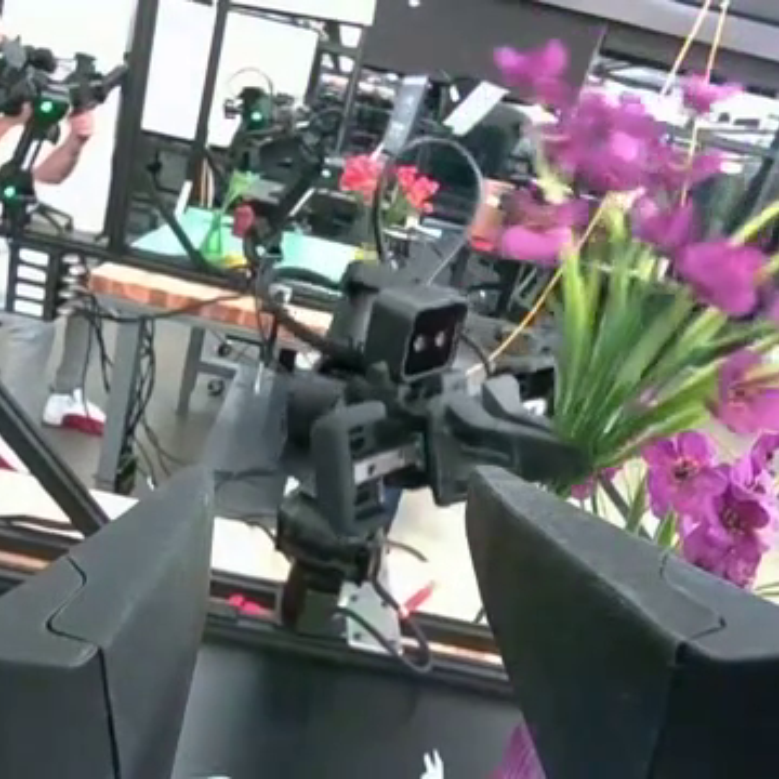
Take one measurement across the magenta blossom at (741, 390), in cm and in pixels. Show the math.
Actual size: about 3.2 cm
Edges: (718, 366), (777, 429)
Apparent size = sqrt((777 - 718)^2 + (429 - 366)^2) = 86 px
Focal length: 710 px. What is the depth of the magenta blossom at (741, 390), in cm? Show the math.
Distance from the camera = focal length * actual size / apparent size = 710 * 3.2 / 86 = 26.4 cm
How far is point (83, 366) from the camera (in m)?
2.443
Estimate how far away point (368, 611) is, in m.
0.644
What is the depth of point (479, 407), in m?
0.364
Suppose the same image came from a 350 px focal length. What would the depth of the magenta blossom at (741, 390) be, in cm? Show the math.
Distance from the camera = focal length * actual size / apparent size = 350 * 3.2 / 86 = 13.0 cm
